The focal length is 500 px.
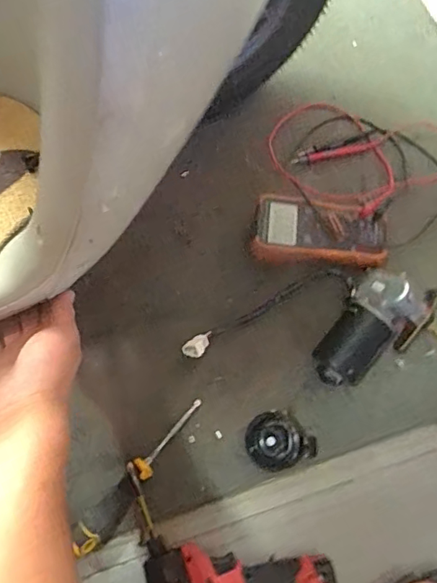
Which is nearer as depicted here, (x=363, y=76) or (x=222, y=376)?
(x=222, y=376)

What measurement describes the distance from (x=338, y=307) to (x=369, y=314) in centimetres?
5.8

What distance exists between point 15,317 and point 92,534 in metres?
0.25

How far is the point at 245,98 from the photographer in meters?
0.76

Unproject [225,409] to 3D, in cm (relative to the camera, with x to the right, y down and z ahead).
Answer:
(0.8, 14.4, 61.9)

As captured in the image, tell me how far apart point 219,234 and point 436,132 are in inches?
14.67

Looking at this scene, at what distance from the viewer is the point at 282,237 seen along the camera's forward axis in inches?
25.58

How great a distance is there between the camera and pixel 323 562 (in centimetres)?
53.4

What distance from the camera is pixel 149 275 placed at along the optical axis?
69.8 centimetres

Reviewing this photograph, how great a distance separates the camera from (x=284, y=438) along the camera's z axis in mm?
576

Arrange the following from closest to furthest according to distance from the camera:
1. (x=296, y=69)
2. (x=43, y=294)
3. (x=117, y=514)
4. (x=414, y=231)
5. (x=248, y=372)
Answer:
(x=43, y=294)
(x=117, y=514)
(x=248, y=372)
(x=414, y=231)
(x=296, y=69)

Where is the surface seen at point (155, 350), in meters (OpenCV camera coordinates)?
(-0.083, 0.077, 0.659)

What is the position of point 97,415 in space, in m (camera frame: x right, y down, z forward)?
(-0.150, 0.153, 0.619)

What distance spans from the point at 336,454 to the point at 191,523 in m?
0.19

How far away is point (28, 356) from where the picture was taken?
16.61 inches

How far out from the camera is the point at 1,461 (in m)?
0.37

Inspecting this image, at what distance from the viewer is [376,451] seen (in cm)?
60.9

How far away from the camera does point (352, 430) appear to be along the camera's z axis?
615mm

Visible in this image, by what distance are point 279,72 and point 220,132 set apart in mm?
143

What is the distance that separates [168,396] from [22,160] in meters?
0.33

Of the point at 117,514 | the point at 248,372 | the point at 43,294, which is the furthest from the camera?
the point at 248,372

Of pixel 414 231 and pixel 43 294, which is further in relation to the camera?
pixel 414 231

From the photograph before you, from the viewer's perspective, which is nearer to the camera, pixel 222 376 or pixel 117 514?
pixel 117 514
